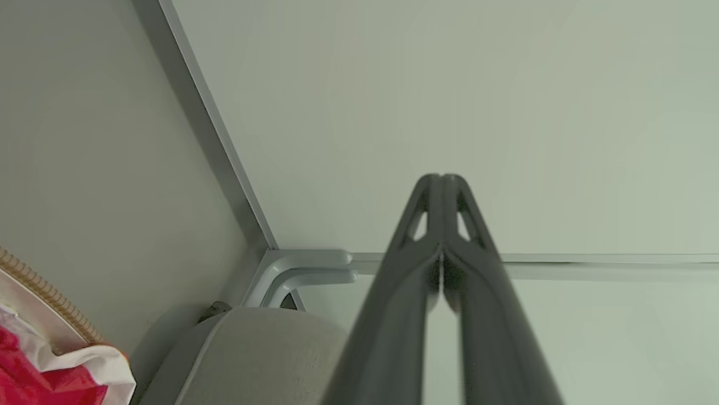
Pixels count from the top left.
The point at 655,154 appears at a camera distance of 61.0 cm.
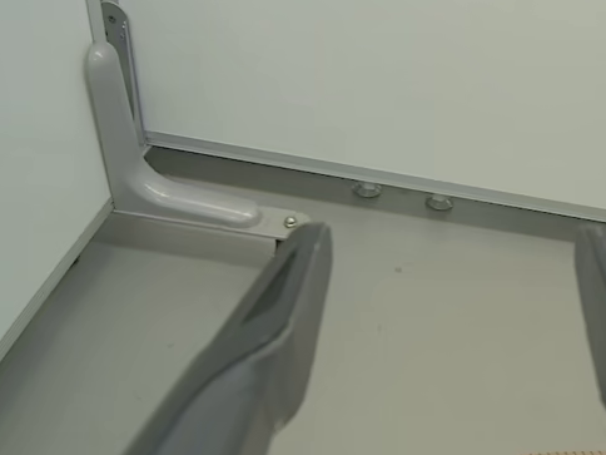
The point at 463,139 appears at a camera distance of 76.0 cm.
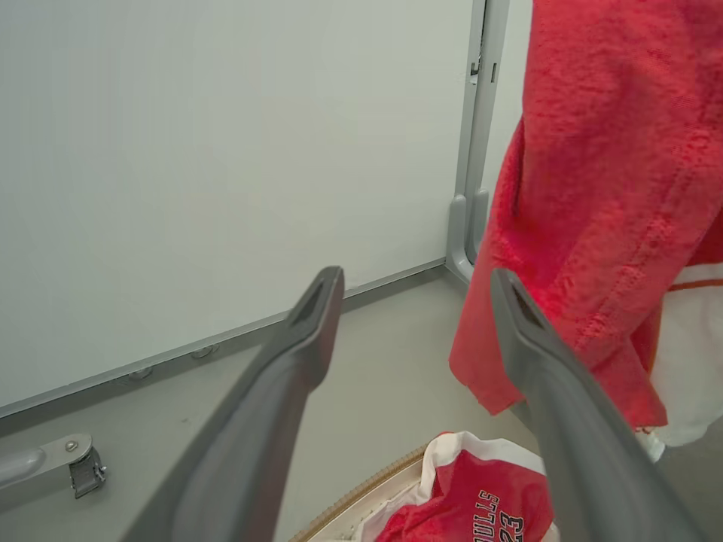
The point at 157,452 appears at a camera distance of 63.3 cm.
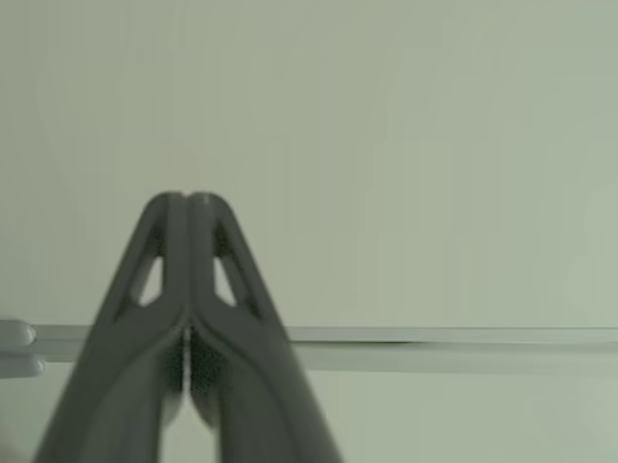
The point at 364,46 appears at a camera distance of 66.6 cm.
